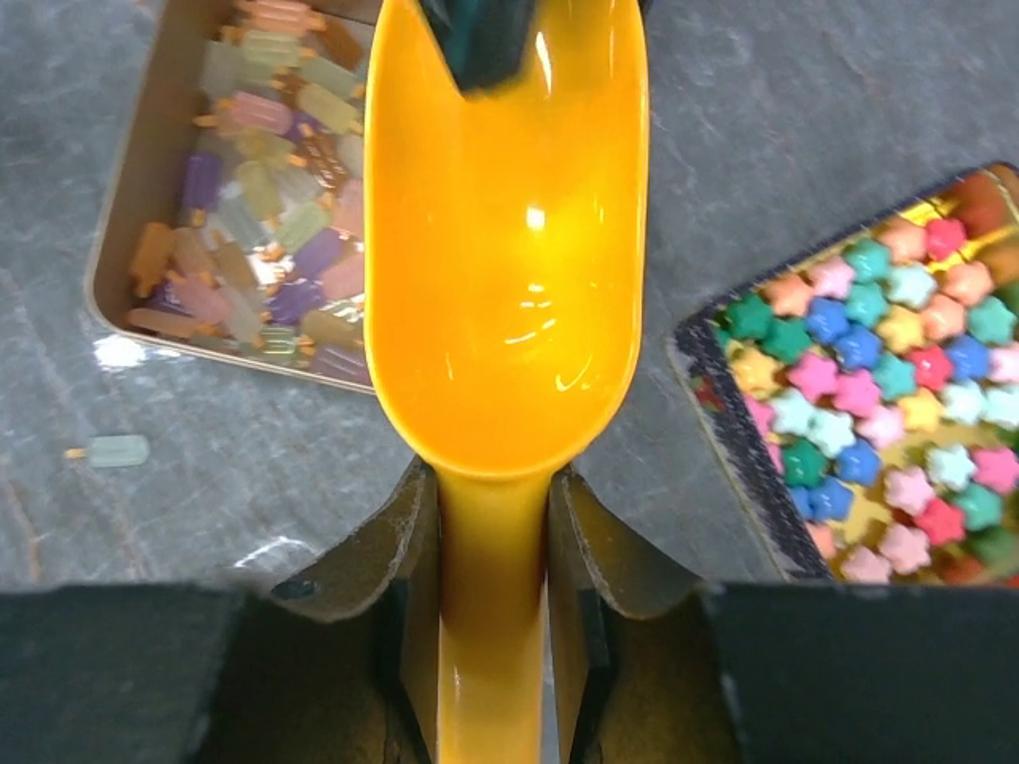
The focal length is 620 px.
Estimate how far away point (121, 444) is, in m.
0.299
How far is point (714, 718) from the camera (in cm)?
4.1
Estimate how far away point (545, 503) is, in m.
0.129
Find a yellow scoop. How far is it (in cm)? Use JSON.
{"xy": [507, 194], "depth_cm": 14.7}
